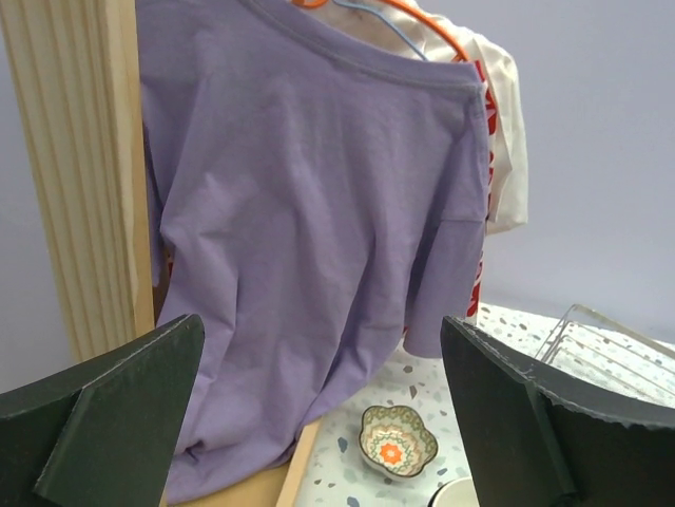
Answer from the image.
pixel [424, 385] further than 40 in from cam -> Nope.
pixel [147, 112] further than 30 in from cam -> Nope.
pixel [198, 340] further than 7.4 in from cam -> Nope.
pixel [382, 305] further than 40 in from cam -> Nope.
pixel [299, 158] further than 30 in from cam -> Nope.
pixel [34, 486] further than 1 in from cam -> Yep.
